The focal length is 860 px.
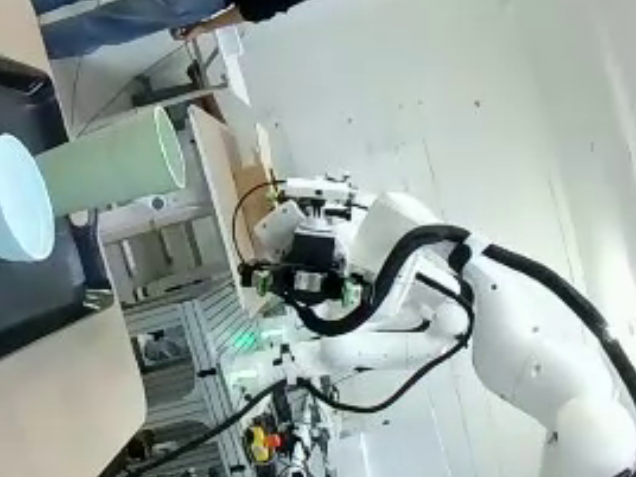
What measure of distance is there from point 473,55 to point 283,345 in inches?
116.08

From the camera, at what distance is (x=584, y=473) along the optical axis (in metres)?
0.96

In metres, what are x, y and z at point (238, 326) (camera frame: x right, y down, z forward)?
(-0.258, 0.285, 2.796)

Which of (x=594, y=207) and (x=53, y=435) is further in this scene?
(x=594, y=207)

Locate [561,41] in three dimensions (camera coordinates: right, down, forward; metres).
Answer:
(1.377, -1.125, 4.676)

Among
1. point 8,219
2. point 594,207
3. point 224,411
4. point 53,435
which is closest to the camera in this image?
point 8,219

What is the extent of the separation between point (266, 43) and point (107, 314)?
423.5cm

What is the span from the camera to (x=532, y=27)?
196.06 inches

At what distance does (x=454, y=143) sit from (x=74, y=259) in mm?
4399

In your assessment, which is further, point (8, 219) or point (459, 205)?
point (459, 205)

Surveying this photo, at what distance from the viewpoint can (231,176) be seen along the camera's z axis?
8.903 ft

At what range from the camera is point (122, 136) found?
0.83 m

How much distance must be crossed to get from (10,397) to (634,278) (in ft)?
13.87

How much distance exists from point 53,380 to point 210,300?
6.049 feet

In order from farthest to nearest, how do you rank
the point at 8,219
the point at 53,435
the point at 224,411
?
the point at 224,411 > the point at 53,435 > the point at 8,219

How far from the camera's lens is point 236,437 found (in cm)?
252.8

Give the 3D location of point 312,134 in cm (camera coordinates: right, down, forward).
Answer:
(-2.7, -63.1, 517.6)

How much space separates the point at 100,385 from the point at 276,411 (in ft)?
6.36

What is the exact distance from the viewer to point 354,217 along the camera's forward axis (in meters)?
1.17

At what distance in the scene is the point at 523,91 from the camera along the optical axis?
510.4 centimetres

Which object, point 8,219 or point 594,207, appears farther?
point 594,207

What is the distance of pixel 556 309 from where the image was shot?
106.8cm

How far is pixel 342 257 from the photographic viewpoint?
1.10m
